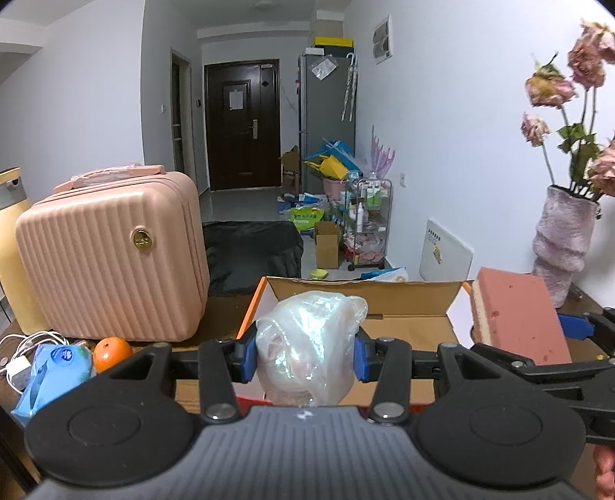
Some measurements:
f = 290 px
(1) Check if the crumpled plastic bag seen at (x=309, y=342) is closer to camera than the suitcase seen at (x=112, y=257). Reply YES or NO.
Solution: YES.
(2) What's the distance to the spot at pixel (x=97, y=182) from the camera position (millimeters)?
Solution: 323 millimeters.
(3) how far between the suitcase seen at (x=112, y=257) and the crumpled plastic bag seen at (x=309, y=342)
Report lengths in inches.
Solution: 12.4 inches.
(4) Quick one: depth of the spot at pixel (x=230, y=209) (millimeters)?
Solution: 3659 millimeters.
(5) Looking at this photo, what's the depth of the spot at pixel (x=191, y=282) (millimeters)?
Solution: 366 millimeters.
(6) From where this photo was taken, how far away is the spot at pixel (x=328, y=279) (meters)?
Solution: 2.024 meters.
